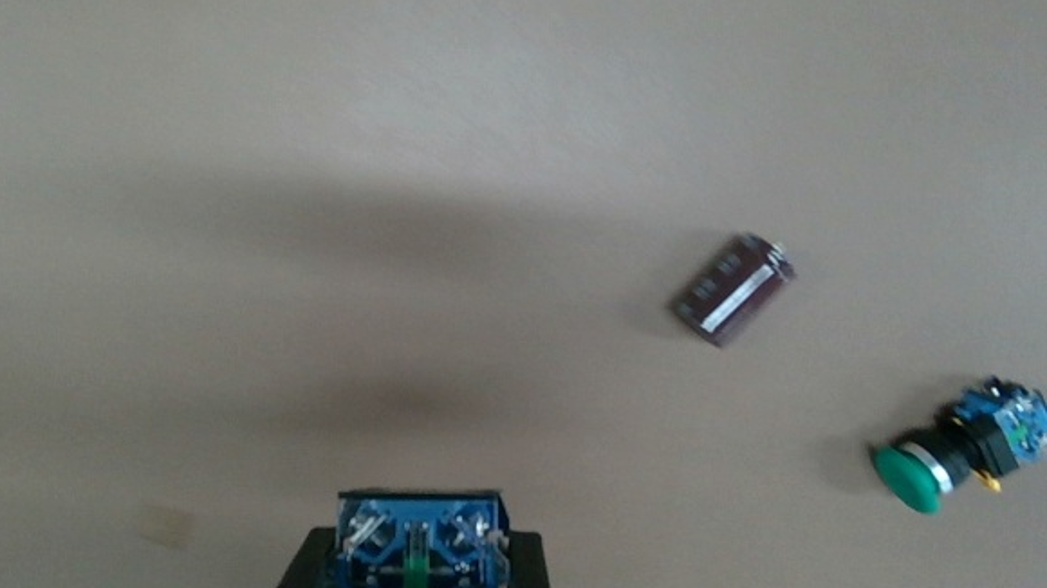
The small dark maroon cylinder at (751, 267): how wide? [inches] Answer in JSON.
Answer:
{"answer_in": 1.2}
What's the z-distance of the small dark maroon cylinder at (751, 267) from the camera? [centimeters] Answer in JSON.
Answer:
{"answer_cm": 32.7}
